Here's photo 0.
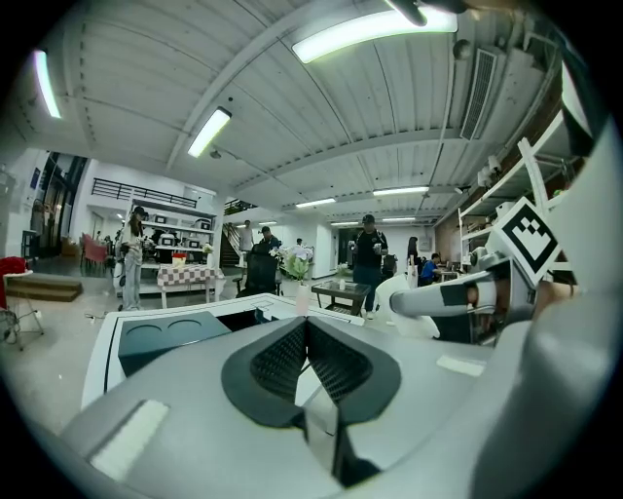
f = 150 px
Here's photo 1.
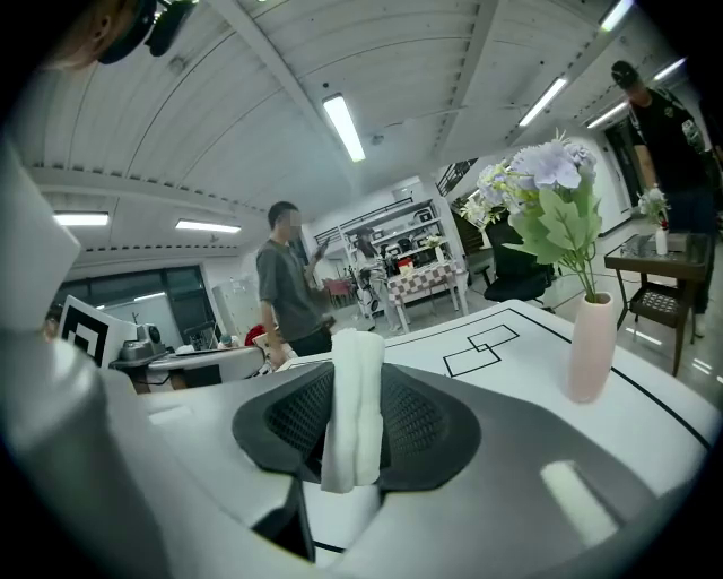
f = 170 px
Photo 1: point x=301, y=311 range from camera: 0.93 metres.
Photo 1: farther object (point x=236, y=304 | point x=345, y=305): Point x=345, y=305.
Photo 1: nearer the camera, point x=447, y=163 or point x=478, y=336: Point x=478, y=336.
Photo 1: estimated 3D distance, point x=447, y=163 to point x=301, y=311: 4.15 metres.
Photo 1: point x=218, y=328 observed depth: 3.45 metres.
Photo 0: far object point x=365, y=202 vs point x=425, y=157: Point x=365, y=202.
